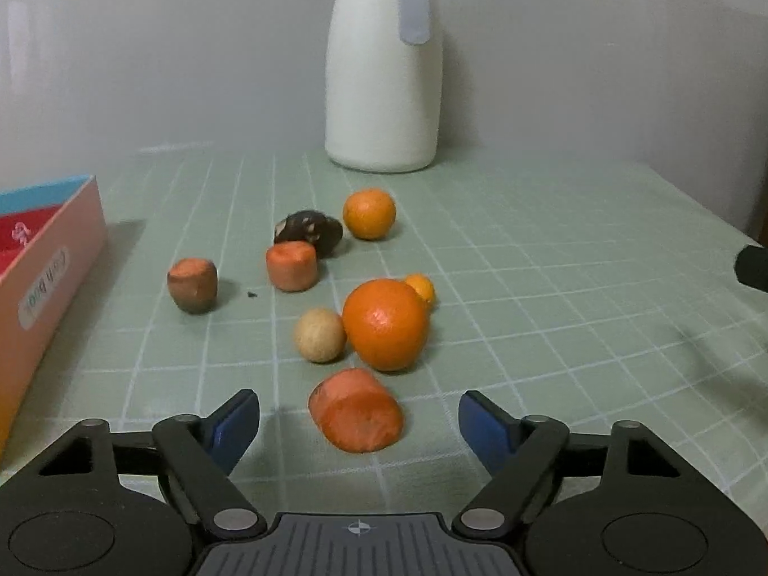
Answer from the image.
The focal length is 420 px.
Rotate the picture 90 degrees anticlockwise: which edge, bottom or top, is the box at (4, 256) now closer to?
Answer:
bottom
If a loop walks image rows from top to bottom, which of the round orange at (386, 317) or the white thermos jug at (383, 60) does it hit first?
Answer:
the white thermos jug
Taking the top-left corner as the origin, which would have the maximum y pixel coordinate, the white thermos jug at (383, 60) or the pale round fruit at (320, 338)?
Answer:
the pale round fruit
